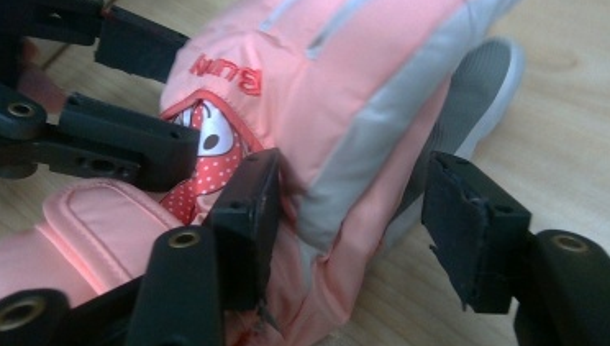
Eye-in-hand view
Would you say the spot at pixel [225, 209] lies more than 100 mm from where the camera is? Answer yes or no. no
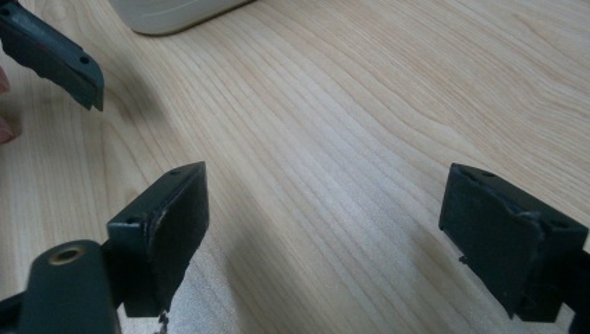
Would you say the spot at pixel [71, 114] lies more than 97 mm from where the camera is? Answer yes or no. yes
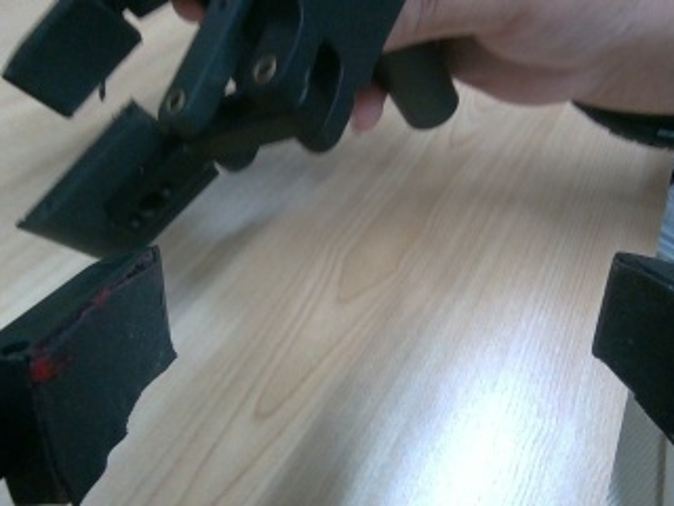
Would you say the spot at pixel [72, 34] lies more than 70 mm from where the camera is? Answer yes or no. yes
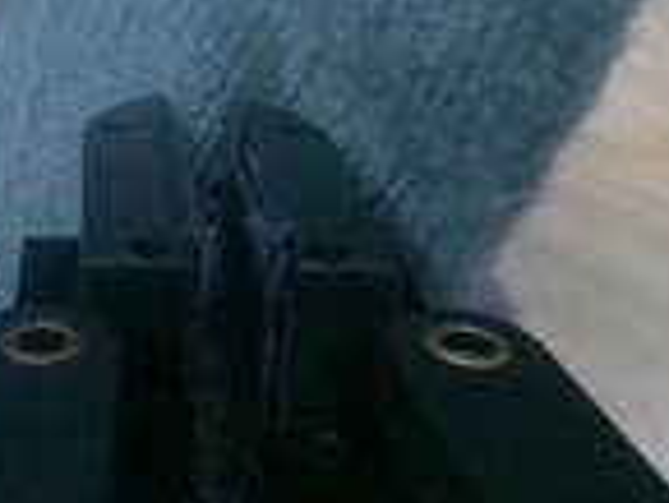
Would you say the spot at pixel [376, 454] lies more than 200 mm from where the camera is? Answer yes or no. no
